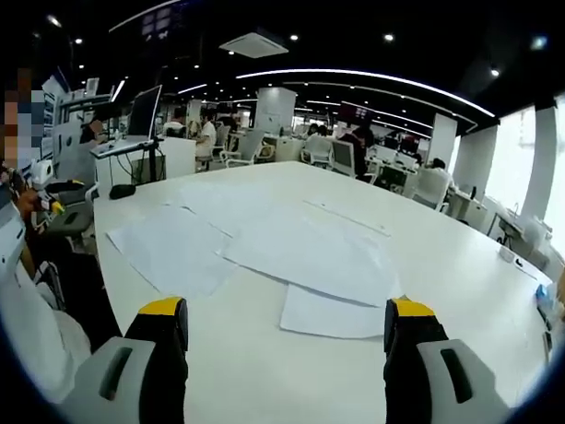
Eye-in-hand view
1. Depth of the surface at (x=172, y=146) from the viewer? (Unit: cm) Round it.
191 cm or so.
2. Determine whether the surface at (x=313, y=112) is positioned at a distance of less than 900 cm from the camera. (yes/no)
Yes
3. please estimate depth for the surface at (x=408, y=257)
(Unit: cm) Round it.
38 cm from the camera.
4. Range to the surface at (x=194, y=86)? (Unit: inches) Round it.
The surface at (x=194, y=86) sits about 179 in away.
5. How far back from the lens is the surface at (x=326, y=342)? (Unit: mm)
Roughly 195 mm.
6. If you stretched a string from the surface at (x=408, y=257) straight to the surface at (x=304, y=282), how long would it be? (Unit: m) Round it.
Roughly 0.28 m in a straight line.
